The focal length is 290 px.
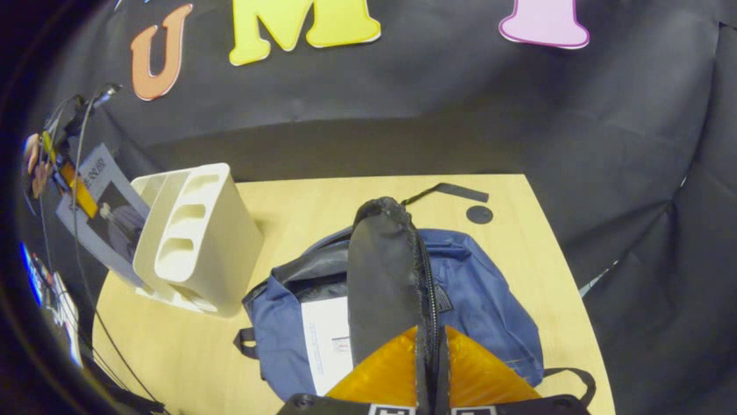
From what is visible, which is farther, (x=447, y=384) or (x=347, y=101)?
(x=347, y=101)

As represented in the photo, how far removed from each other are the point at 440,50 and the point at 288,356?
2.038 feet

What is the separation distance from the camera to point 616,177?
48.6 centimetres

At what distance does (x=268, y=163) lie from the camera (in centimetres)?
74.3

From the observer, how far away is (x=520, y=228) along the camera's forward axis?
1.690 feet

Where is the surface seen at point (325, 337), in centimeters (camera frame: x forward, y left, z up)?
(37.8, 7.0, -20.8)

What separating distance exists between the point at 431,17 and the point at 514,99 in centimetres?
24.2

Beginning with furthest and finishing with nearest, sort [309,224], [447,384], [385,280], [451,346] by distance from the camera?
1. [309,224]
2. [385,280]
3. [451,346]
4. [447,384]

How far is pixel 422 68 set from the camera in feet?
1.578

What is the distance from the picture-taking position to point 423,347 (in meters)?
0.108

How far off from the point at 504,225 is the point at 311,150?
18.88 inches

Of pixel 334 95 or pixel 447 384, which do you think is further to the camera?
pixel 334 95

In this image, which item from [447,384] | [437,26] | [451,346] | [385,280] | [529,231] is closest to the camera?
[447,384]

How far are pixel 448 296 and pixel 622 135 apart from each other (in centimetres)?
53.3

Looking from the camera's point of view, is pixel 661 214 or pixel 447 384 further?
pixel 661 214

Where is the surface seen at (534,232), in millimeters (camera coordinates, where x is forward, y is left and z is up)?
(501, -326, -51)

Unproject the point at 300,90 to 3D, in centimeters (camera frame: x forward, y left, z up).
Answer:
(57.2, 15.8, 28.5)

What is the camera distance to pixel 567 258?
70.1 cm

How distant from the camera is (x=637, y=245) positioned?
1.763 feet

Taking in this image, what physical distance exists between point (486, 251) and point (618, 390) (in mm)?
765

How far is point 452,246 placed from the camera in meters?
0.447

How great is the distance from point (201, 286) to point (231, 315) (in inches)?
4.61

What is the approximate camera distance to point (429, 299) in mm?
138
